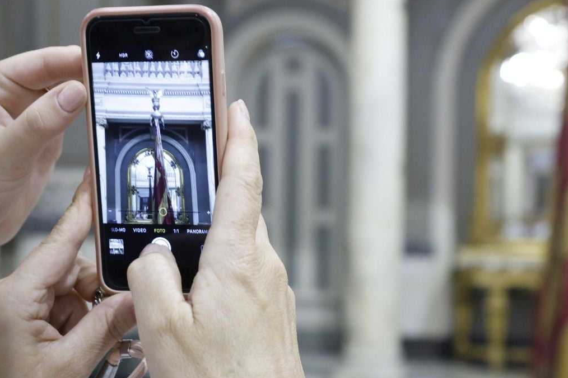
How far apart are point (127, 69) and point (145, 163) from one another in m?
0.06

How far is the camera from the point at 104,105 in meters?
0.51

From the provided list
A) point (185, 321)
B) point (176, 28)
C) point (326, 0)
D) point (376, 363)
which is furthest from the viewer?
point (326, 0)

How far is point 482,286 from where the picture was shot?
18.4ft

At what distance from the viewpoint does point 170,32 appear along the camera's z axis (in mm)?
506

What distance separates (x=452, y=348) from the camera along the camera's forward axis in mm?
5827

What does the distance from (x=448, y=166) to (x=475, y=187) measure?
264mm

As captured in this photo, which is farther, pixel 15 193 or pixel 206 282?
pixel 15 193

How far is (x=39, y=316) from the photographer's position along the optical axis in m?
0.48

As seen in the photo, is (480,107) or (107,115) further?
(480,107)

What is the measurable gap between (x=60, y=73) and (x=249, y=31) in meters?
5.72

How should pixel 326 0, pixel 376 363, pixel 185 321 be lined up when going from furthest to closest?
pixel 326 0, pixel 376 363, pixel 185 321

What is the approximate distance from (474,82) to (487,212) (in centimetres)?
99

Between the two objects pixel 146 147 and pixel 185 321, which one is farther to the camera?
pixel 146 147

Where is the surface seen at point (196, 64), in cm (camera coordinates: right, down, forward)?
(-6, -8, 50)

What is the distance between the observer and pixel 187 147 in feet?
1.63

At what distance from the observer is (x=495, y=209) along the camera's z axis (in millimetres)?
6002

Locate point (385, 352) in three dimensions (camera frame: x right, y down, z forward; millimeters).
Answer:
(669, 1084, 5209)

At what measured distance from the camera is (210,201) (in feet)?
1.63

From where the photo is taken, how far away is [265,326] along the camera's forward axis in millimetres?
429

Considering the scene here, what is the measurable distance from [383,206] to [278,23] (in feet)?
6.01

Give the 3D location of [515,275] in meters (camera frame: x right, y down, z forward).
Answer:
(1.62, 0.61, 5.51)

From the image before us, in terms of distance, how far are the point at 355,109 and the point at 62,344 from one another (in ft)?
15.8
